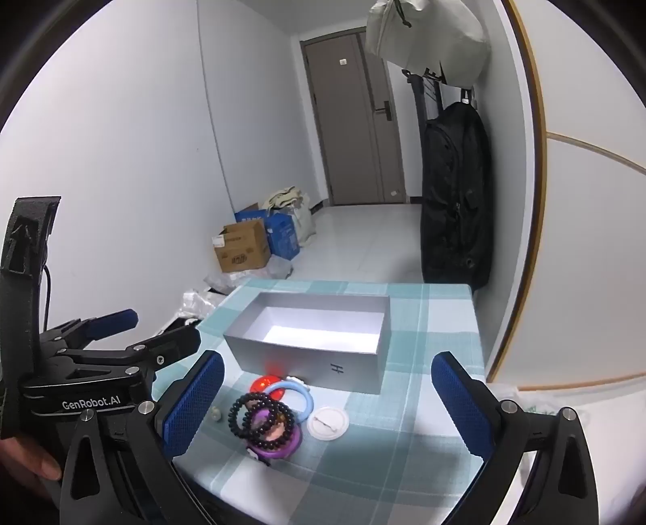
Say the depth of pixel (353,253). [centimetres] No need to be exact. Number only.
Answer: 156
Looking from the camera, how much further away is pixel (348,349) than pixel (341,366) in centimetres? No need to be exact. Number only.
Answer: 8
is pixel (371,116) nearer to camera compared to pixel (254,469)
Answer yes or no.
Answer: No
What's the distance from my viewpoint to pixel (352,374) in centimetres? No need to be exact. Number only.
Answer: 23
I need to know: is pixel (404,132) over 300 cm from the camera? Answer yes or no.
Answer: No
Could you work out the distance between pixel (404,132) and pixel (254,469) in centimetres? No need to be exact. Number only.
Answer: 258
